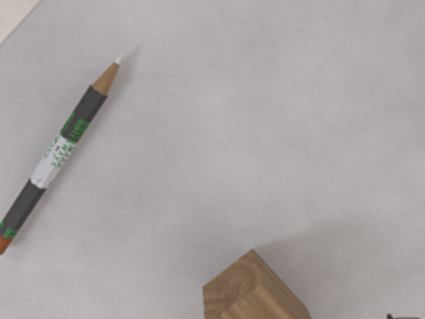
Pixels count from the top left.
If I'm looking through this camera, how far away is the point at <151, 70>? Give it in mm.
Close to 217 mm.
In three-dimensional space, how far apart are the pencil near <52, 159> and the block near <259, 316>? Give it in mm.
~130 mm
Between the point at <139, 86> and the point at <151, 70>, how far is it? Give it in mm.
About 11 mm apart.
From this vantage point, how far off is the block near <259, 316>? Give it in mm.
Its depth is about 215 mm.
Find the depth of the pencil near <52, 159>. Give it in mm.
Close to 216 mm.
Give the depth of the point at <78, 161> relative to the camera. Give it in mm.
Depth: 227 mm.
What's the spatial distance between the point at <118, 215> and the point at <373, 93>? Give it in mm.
It comes to 150 mm.
